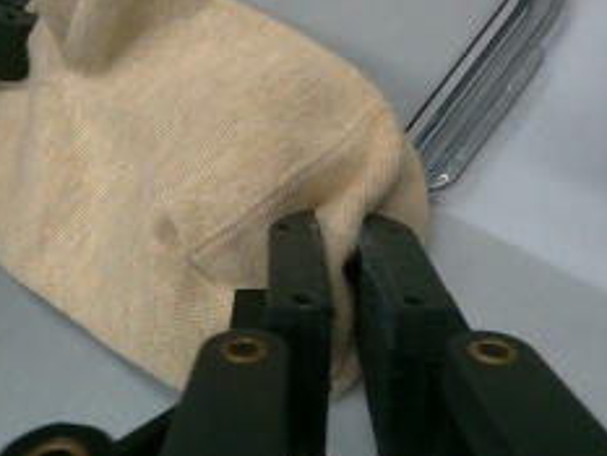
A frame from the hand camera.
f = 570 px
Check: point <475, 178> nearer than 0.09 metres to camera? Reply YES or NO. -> NO.
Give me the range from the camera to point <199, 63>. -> 13.6 centimetres.
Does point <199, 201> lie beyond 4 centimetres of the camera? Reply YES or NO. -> YES.
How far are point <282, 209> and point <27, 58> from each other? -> 12.4 centimetres.
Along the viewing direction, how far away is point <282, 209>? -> 10.2 centimetres.
